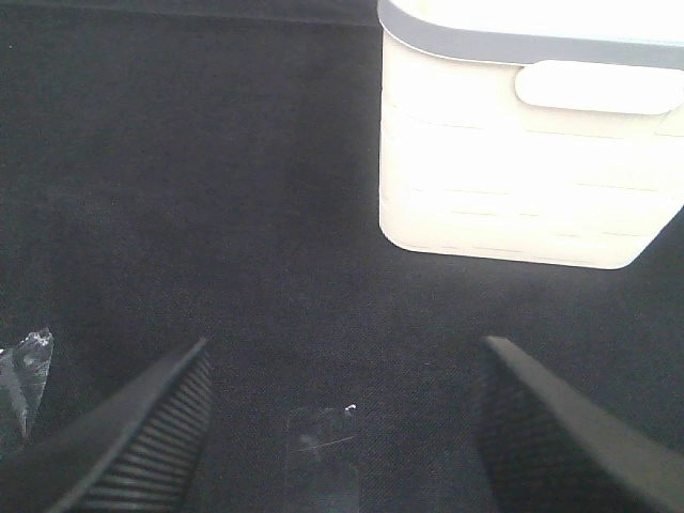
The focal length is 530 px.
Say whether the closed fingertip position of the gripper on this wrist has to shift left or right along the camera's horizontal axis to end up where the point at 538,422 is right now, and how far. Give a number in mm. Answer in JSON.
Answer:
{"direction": "right", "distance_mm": 33}

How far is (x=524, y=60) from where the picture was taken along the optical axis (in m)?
0.284

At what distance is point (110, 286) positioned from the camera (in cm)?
41.1

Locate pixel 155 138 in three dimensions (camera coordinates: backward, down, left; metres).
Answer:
(-0.523, -0.097, 0.181)

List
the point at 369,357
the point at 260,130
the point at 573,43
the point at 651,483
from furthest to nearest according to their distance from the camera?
the point at 260,130 > the point at 369,357 > the point at 573,43 > the point at 651,483

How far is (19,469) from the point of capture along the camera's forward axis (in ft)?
0.226

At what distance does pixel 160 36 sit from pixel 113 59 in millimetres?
65

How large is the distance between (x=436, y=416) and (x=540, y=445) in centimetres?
27.9

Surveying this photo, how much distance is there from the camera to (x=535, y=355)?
0.385m

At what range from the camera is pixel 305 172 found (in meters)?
0.499

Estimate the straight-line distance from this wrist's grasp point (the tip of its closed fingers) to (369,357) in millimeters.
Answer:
266

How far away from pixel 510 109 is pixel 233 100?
1.104 ft

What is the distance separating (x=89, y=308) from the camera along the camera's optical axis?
399 mm

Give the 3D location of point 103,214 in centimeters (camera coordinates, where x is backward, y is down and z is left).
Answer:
(-45.8, -2.0, 20.3)

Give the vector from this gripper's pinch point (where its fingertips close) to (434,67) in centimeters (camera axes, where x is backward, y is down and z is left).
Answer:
(-17.6, -12.5, -5.1)

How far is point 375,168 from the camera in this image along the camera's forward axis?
1.655 ft

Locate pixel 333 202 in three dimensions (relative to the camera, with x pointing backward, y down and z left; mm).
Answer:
(-475, -32, 7)

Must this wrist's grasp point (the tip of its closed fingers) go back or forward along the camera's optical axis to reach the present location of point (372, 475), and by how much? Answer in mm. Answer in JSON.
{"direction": "forward", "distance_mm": 210}

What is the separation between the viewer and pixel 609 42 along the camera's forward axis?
10.77 inches

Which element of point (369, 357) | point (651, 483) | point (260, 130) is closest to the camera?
point (651, 483)

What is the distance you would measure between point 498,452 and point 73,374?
1.107 ft

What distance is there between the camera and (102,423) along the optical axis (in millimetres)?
81

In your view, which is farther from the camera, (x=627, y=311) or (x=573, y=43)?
(x=627, y=311)

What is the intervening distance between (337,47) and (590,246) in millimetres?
378

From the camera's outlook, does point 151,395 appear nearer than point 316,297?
Yes

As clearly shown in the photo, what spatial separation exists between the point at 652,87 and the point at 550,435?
0.868 feet

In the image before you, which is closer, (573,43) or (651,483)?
(651,483)
